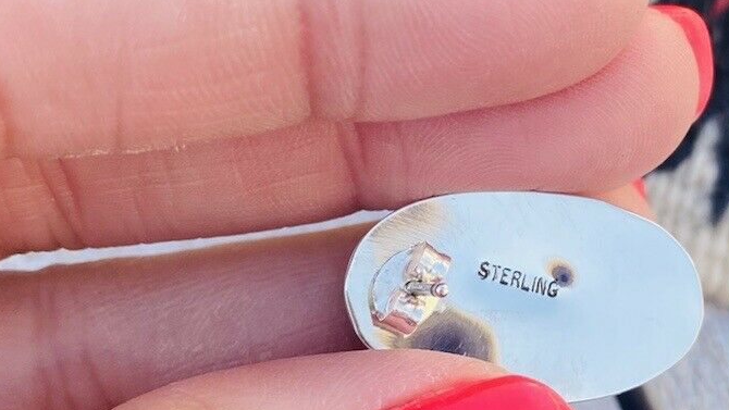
gripper aperture needed for the silver earring @ 529,287 (mm)?
Answer: 12
From the image, estimate how long the silver earring @ 529,287 really is. Use mm.
Answer: 24
